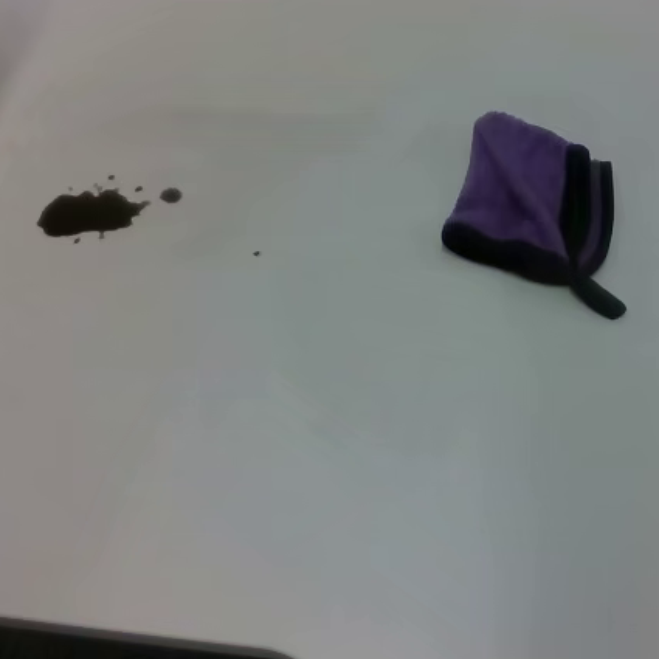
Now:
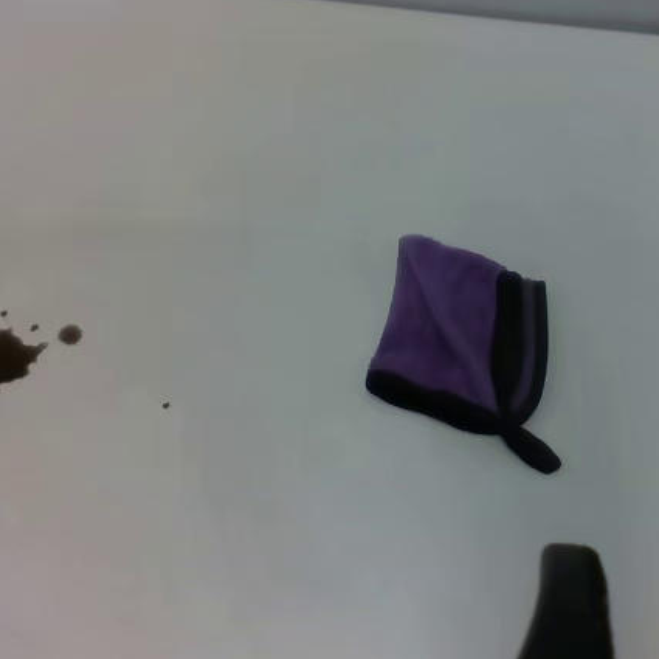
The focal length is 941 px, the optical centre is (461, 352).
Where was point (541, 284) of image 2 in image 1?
[608, 164]
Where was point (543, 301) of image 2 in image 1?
[609, 178]
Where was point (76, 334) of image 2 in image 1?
[176, 195]
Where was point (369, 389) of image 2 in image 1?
[445, 244]
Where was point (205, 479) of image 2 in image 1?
[290, 314]
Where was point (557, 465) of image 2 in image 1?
[622, 312]
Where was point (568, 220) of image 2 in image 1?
[631, 118]
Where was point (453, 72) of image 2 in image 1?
[524, 2]
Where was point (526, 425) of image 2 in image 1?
[593, 277]
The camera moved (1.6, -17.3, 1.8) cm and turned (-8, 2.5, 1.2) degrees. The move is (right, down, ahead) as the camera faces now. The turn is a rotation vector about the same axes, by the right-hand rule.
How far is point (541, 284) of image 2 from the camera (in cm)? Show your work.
Match in image 1: (608, 164)
Lens distortion: small
Without the rotation = (608, 164) rotated by (8, -2.5, -1.2) degrees = (566, 21)
Shift in y = 21 - 284 = -263 px
Pixels from centre = 21 - 352 = -331 px
Depth = (focal length · move down - pixels from centre · move ahead) / shift = (941 · (-17.3) - (-331) · 1.8) / (-263) = (-16279.3 - (-595.8)) / (-263) = -15683.5 / (-263) = 59.6 cm
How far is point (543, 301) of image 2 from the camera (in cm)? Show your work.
Match in image 1: (609, 178)
Lens distortion: small
Without the rotation = (609, 178) rotated by (8, -2.5, -1.2) degrees = (567, 36)
Shift in y = 36 - 301 = -265 px
Pixels from centre = 36 - 352 = -316 px
Depth = (focal length · move down - pixels from centre · move ahead) / shift = (941 · (-17.3) - (-316) · 1.8) / (-265) = (-16279.3 - (-568.8)) / (-265) = -15710.5 / (-265) = 59.3 cm
